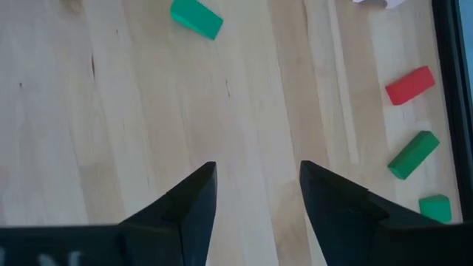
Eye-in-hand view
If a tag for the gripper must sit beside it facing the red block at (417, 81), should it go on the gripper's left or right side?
Right.

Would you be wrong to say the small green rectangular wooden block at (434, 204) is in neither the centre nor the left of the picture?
No.

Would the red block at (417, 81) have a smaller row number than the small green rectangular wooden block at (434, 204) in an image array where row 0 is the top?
Yes.

